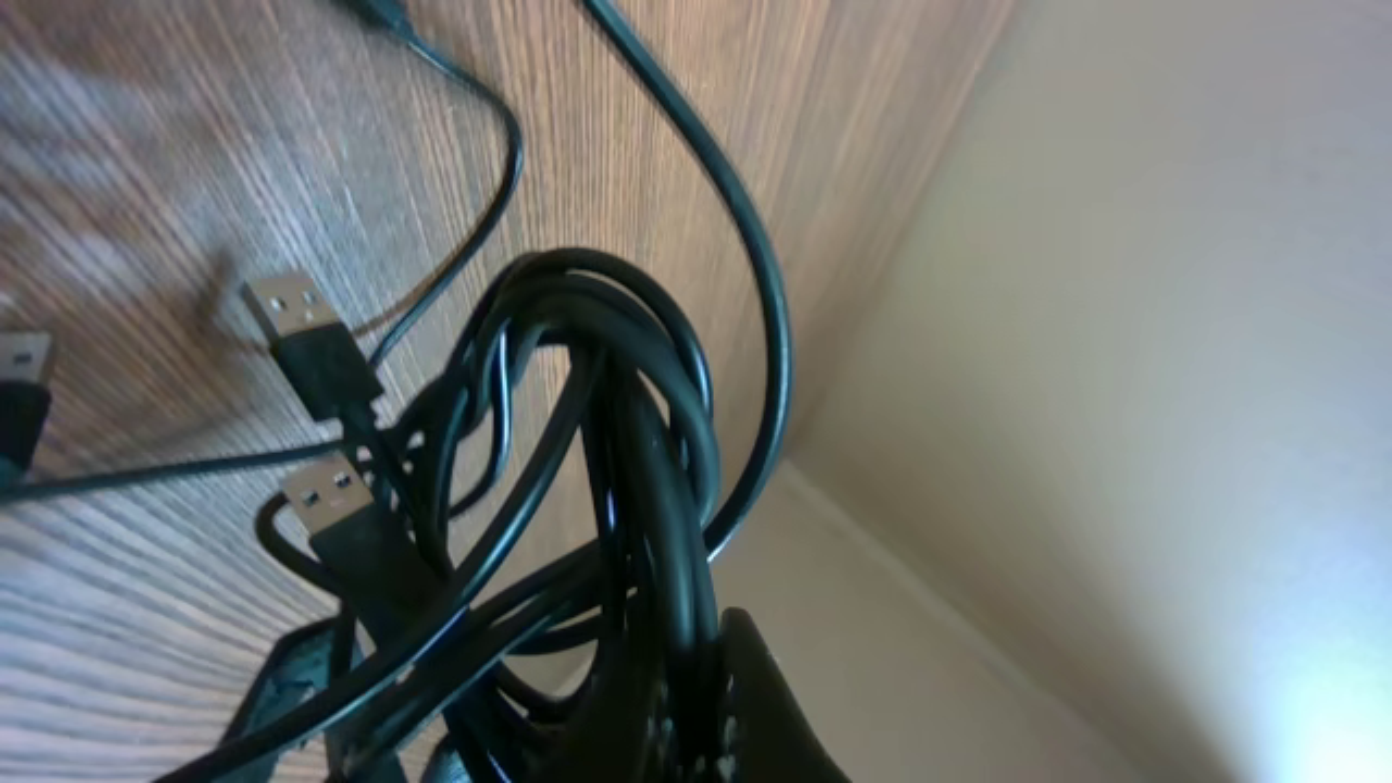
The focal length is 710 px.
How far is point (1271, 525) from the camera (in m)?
0.551
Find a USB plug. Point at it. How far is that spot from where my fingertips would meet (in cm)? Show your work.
Where the fingertips would meet: at (690, 643), depth ≈ 9.5 cm
USB plug: at (316, 351), depth ≈ 14.7 cm
Ahead = object depth − fingertip depth = 14.7 − 9.5 = 5.2 cm
Right of the fingertips ≈ -7.9 cm
Down from the fingertips ≈ -4.3 cm
Distance = √(ahead² + right² + down²) = √(5.2² + (-7.9)² + (-4.3)²) = 10.4 cm
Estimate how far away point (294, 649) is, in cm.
14.2
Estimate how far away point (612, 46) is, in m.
0.188
